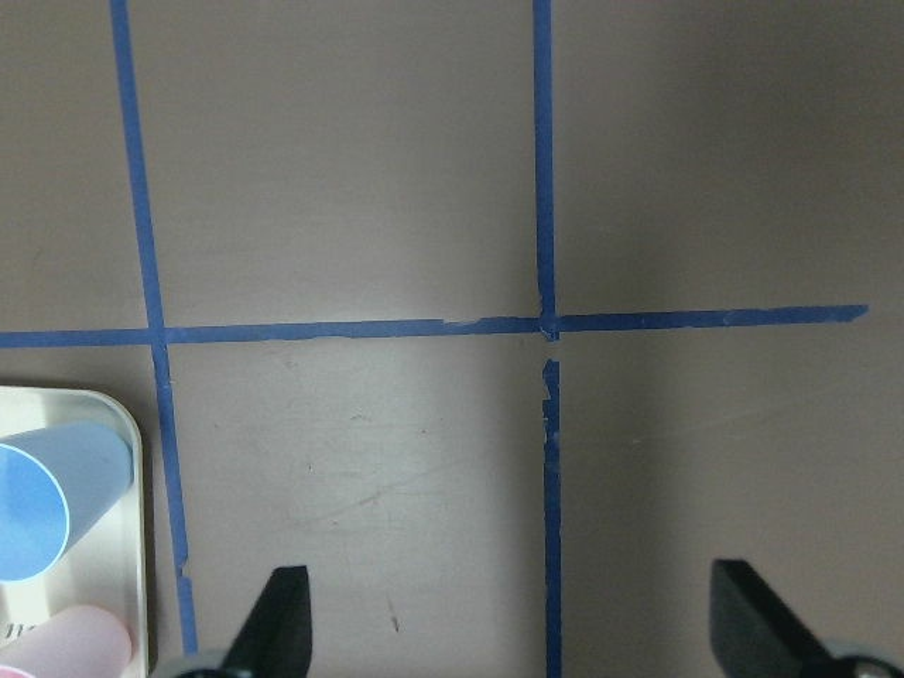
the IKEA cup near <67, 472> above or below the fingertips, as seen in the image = above
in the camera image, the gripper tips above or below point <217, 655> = above
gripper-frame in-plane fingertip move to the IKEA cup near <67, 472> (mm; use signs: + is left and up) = [+220, -32]
